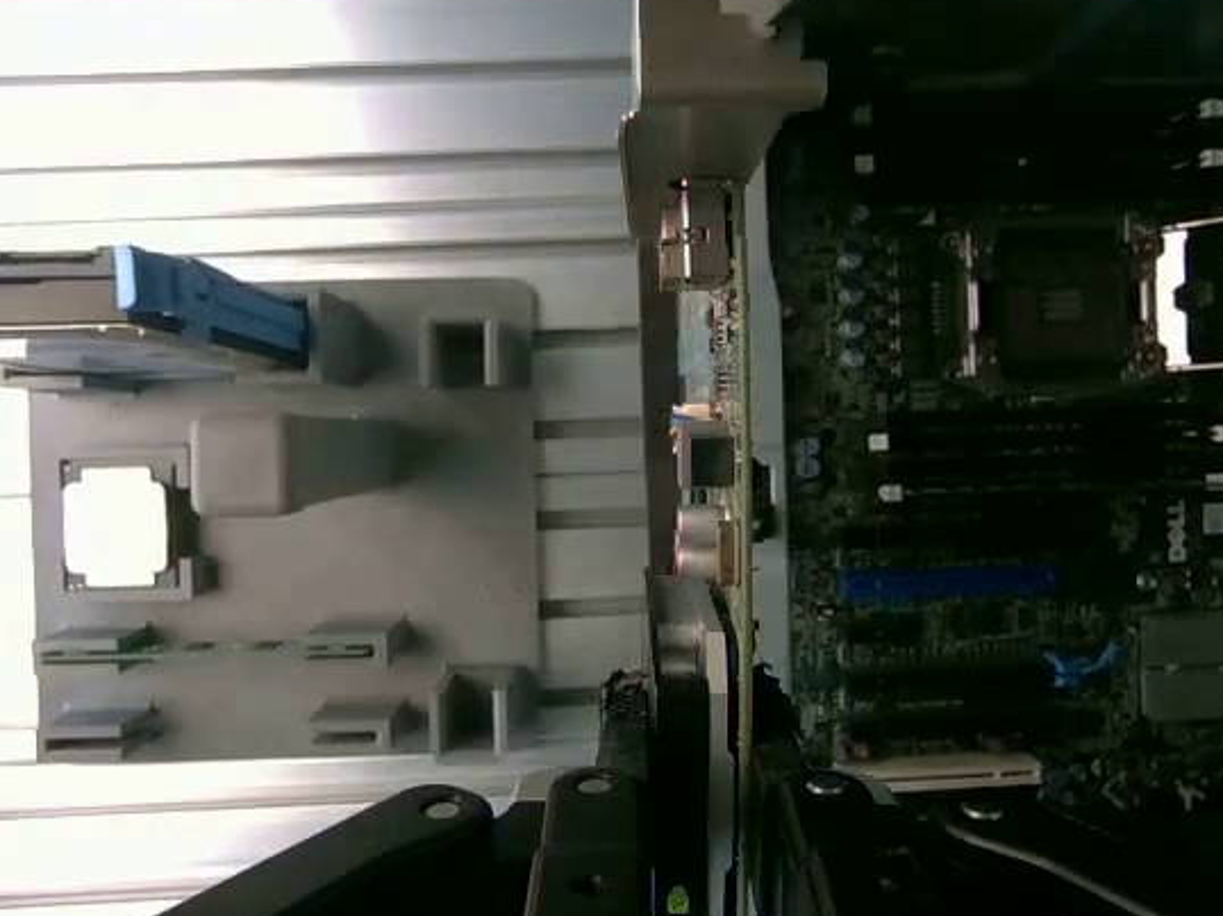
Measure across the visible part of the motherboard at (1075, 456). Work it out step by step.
Real size ≈ 30.4 cm
Edges: (1075, 96), (1075, 801)
Size in the image = 801 - 96 = 705 px
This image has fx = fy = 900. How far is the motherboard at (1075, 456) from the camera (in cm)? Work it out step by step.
Distance from the camera = focal length × real size / size in the image = 900 × 30.4 / 705 = 38.8 cm
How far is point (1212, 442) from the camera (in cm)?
38.1
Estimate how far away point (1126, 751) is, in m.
0.390
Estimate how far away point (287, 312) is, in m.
0.334
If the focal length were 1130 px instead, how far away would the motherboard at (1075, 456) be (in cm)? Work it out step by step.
Distance from the camera = focal length × real size / size in the image = 1130 × 30.4 / 705 = 48.7 cm
